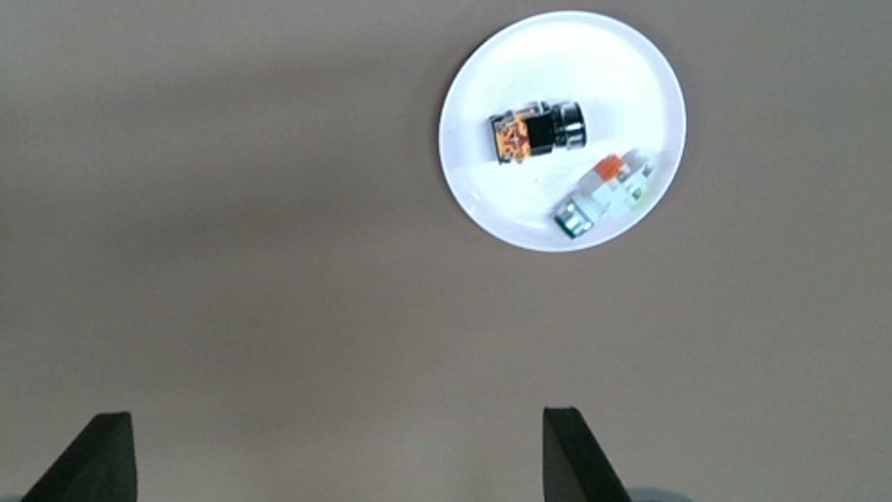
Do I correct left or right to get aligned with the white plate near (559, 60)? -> Right.
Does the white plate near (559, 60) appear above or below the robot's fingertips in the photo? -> Above.
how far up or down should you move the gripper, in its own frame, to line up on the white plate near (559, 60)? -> 10.0 centimetres up.
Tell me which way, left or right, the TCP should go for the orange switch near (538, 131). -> Right.
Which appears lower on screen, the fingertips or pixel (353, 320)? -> The fingertips.
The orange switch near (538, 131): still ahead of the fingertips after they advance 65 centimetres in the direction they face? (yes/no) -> No.
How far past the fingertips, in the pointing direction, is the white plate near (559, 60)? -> Approx. 36.6 centimetres.
